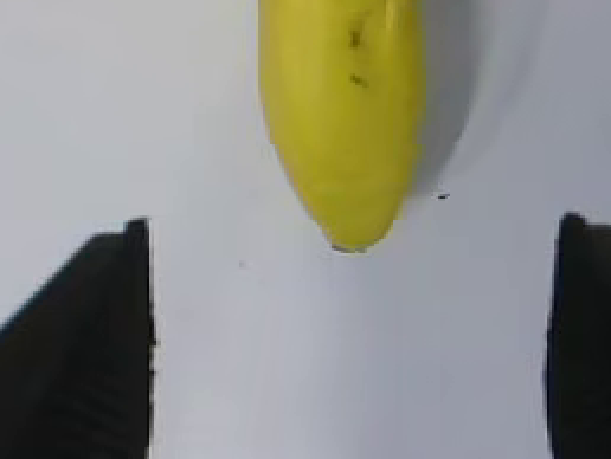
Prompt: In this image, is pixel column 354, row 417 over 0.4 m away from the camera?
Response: No

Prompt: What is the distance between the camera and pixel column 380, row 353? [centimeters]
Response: Somewhere near 28.2 cm.

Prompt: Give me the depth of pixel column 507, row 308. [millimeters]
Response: It's 280 mm away.

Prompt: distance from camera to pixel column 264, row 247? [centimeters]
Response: 27.4 cm or so.

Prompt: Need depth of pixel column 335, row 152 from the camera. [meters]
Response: The camera is 0.236 m from pixel column 335, row 152.

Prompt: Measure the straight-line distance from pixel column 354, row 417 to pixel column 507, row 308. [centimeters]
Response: Close to 4.5 cm.

